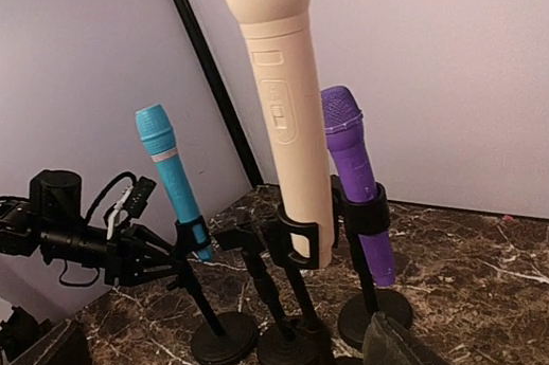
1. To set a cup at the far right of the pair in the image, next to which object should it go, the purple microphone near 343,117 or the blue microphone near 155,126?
the purple microphone
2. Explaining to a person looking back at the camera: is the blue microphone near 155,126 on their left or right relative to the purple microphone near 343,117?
right
